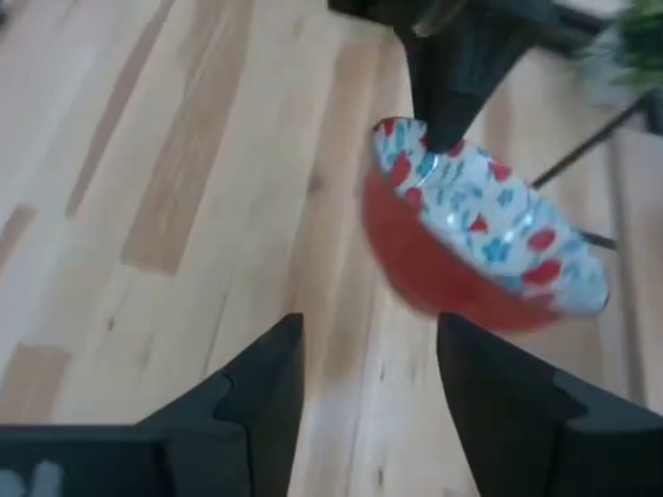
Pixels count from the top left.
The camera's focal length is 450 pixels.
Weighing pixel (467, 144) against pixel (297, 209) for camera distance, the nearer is pixel (467, 144).
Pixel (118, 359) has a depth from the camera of 32.6 centimeters.
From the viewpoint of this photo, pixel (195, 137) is 40.9 centimeters away.
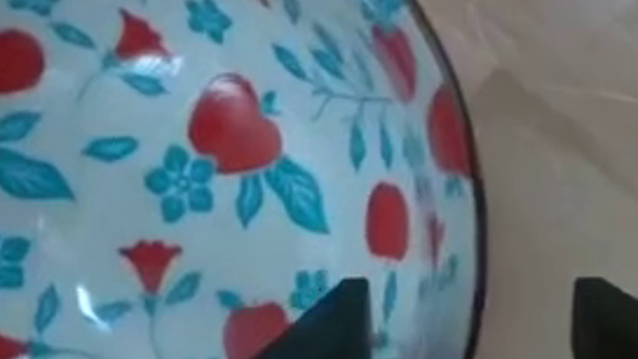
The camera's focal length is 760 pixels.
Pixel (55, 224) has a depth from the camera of 16.4 centimeters.
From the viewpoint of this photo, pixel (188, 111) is 15.9 centimeters away.
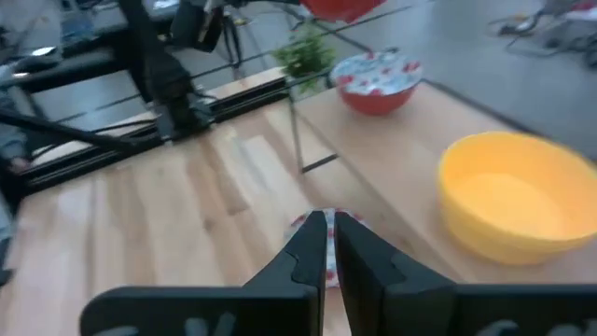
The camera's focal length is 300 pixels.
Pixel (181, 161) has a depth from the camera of 64.4 centimeters.
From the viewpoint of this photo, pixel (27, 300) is 44.9 centimeters away.
